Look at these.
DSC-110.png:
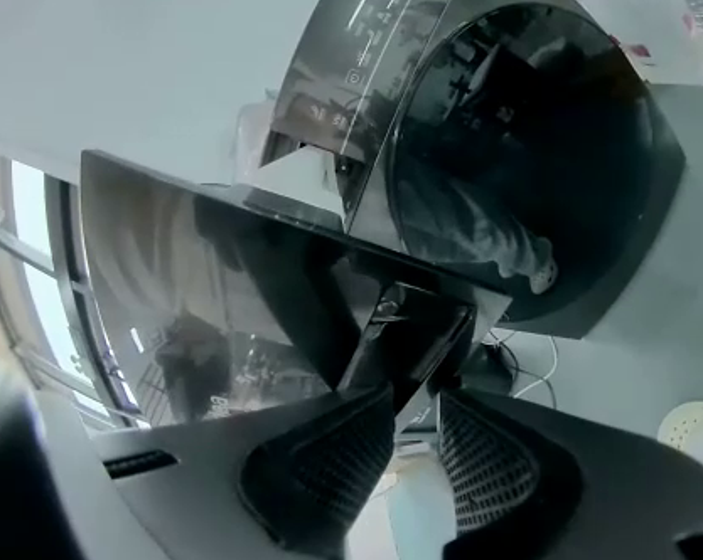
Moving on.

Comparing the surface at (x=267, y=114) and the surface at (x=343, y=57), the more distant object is the surface at (x=267, y=114).
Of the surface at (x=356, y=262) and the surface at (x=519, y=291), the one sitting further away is the surface at (x=519, y=291).
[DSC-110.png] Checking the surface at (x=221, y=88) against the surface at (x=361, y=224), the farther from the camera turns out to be the surface at (x=221, y=88).
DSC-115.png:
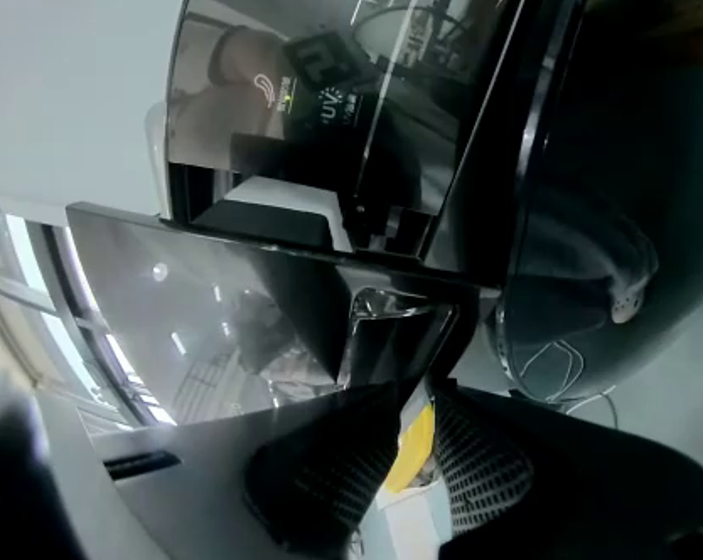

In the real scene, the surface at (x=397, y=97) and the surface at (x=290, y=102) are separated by 4.2cm, point to point.
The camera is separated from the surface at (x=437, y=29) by 6.5cm.
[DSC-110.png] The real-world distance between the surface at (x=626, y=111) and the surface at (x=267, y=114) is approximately 69.7cm.
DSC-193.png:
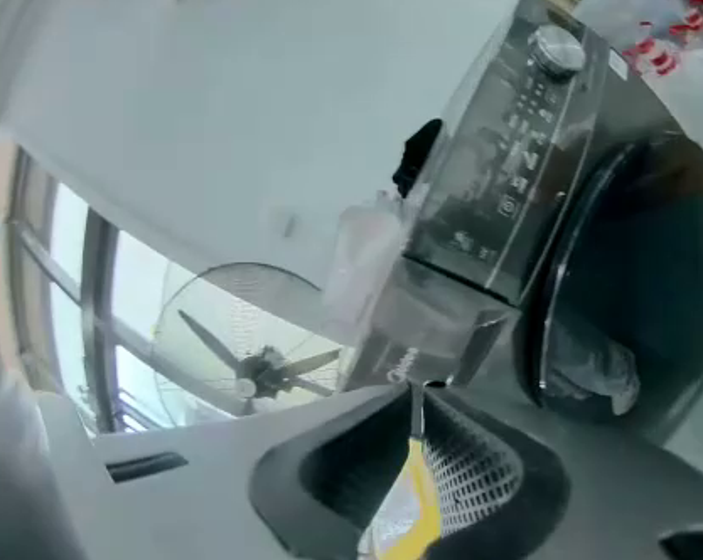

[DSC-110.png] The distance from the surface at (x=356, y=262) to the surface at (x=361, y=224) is 24.9cm.
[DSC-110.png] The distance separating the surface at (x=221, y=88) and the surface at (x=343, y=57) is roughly 95.9cm.
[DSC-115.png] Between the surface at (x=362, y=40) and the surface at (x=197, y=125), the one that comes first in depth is the surface at (x=362, y=40).
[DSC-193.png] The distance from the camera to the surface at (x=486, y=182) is 20.0cm.
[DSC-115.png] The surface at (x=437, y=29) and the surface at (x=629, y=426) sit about 86.4cm from each other.
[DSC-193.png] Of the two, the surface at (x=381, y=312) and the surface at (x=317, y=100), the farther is the surface at (x=317, y=100).
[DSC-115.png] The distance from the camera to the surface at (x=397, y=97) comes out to 8.3cm.
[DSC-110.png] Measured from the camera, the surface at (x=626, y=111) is 26.0cm away.
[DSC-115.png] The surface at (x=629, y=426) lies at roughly 35.6cm from the camera.
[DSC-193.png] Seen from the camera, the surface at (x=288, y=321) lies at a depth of 88.6cm.
